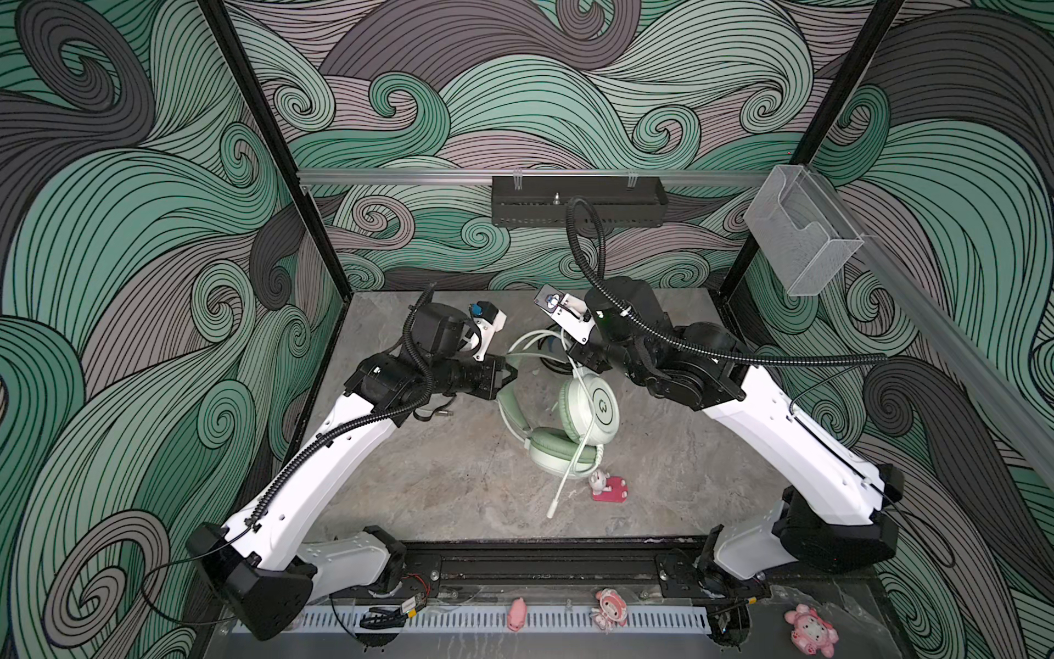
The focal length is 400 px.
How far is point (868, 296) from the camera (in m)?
0.784
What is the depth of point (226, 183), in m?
0.780
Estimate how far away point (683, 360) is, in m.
0.398
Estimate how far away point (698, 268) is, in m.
1.241
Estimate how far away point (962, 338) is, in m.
0.605
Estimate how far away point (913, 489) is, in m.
0.695
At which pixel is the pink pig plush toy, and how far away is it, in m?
(805, 622), 0.674 m
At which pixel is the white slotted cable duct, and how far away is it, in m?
(659, 617), 0.712 m
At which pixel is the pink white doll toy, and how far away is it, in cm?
(612, 610), 68.5 cm
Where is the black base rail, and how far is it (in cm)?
(695, 564), 74.9 cm
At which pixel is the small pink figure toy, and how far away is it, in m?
(517, 614), 0.700 m
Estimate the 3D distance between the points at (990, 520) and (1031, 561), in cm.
5.7
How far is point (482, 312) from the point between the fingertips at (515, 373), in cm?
13.7
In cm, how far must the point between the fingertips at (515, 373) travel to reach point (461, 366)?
14.1
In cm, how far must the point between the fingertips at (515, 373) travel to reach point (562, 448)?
18.7
